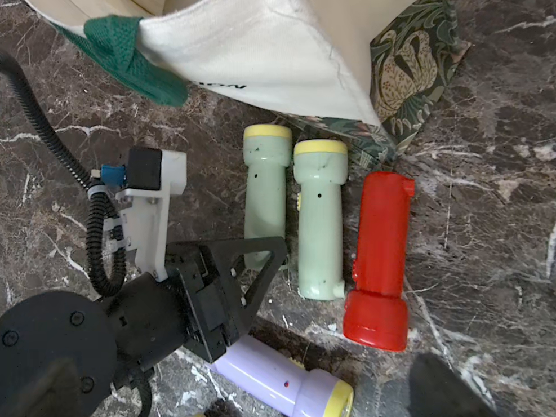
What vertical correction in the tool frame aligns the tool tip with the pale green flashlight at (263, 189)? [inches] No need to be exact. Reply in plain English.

The gripper's vertical error to the pale green flashlight at (263, 189), expressed in its own frame, is 3 in down.

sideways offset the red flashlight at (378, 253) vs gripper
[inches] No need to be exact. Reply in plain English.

To line the gripper up with the red flashlight at (378, 253), it needs to move 4 in to the right.

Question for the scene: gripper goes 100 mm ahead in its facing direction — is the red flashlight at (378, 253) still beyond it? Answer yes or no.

yes

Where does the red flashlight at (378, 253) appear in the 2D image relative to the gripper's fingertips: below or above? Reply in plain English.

In the 2D image, the red flashlight at (378, 253) is above the gripper's fingertips.

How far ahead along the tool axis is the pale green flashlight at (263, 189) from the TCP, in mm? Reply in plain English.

Moving straight along its axis, the tool tip reaches the level of the pale green flashlight at (263, 189) after 225 mm.

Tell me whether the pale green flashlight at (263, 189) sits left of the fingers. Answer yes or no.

no

